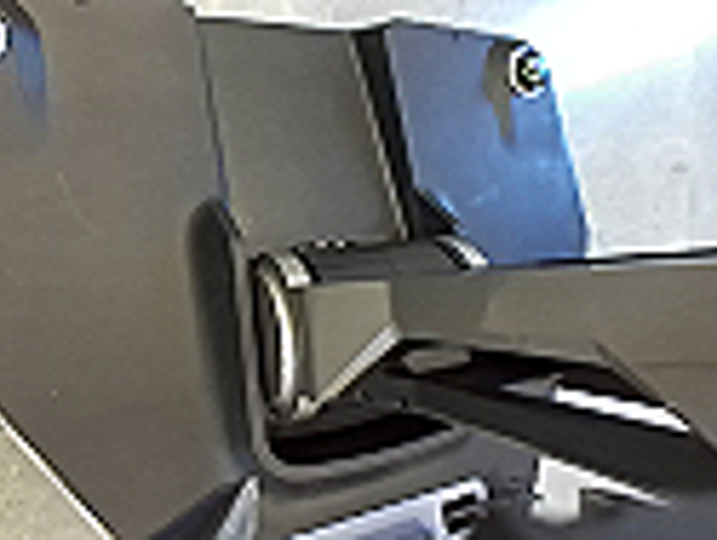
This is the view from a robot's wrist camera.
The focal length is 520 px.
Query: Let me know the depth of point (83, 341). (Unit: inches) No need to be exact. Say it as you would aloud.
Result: Fourteen inches
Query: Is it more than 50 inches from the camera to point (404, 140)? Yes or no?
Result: No
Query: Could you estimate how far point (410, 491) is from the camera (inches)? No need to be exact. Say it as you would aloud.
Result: Eighteen inches
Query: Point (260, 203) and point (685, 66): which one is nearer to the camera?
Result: Point (260, 203)
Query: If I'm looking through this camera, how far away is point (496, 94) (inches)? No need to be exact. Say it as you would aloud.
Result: Twenty-three inches
